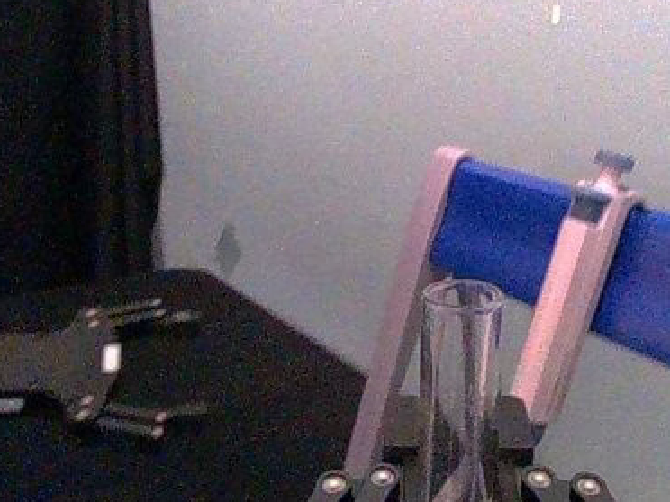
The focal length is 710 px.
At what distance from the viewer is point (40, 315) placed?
0.85m

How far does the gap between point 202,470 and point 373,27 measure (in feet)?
1.31

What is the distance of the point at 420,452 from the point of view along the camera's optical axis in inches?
5.74

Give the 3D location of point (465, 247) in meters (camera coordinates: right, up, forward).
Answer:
(0.078, 0.002, 0.415)

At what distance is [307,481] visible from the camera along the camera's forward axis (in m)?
0.57

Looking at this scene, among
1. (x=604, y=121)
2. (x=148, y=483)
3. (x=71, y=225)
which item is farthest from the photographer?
(x=71, y=225)

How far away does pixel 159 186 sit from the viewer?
1078mm

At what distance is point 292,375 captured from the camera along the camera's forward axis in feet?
2.36

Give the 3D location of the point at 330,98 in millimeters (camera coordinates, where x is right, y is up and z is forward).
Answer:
(-3, 152, 699)

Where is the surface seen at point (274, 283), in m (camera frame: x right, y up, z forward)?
(-0.068, -0.037, 0.853)

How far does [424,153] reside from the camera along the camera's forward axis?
60.6 centimetres

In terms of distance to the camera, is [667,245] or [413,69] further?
[413,69]

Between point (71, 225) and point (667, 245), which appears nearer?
point (667, 245)

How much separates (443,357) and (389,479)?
25 millimetres

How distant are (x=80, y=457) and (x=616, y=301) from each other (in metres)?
0.45

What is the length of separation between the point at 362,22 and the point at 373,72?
4.8 centimetres

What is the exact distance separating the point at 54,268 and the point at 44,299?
208 mm

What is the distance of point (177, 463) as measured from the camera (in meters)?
0.59

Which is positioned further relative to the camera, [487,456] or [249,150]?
[249,150]

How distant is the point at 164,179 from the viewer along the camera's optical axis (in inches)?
41.89

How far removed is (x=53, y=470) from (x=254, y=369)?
208 millimetres

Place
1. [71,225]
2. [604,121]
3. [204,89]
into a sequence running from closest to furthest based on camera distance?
1. [604,121]
2. [204,89]
3. [71,225]

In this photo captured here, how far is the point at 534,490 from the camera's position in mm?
135
